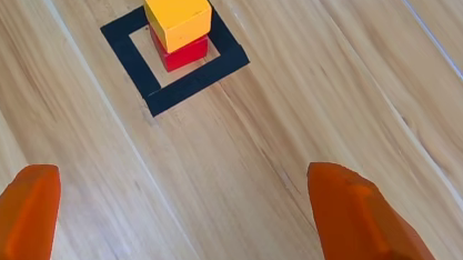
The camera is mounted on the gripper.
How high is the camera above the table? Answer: 38.3 cm
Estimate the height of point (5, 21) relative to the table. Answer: 0.0 cm
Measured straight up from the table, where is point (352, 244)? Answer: 26.1 cm
